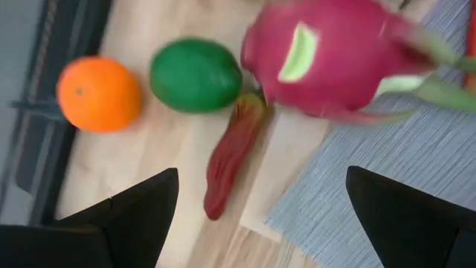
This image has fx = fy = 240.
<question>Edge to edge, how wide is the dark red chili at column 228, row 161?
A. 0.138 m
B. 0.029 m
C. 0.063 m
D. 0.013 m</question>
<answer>B. 0.029 m</answer>
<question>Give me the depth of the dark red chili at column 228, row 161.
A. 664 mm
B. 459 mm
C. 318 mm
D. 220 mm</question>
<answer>D. 220 mm</answer>
